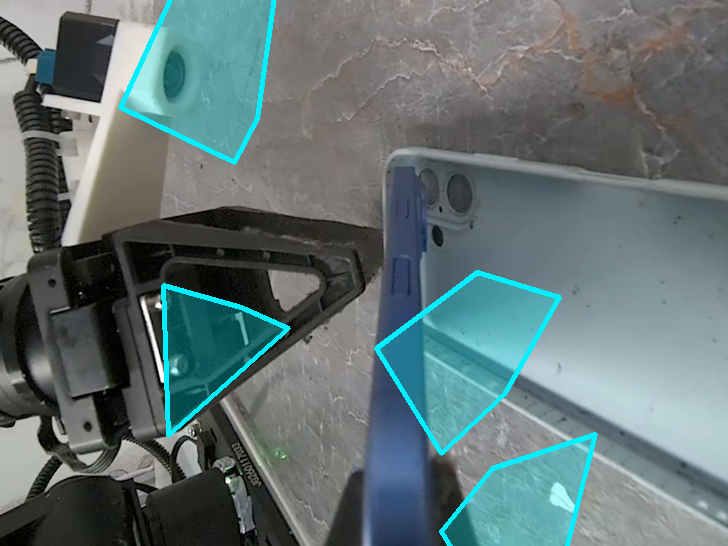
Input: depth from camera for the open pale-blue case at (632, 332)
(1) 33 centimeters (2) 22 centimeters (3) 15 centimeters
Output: 3
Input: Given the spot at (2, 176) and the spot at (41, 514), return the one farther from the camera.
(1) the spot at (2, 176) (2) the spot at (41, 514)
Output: 1
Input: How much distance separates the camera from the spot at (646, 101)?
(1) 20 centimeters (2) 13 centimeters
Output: 2
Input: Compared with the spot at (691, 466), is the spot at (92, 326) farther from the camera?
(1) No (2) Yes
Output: 2
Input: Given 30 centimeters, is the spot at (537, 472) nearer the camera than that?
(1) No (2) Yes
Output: 2
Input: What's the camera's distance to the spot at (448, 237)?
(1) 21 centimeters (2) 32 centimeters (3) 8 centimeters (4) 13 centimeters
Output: 1
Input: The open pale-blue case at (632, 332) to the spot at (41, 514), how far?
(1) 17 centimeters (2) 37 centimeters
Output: 2
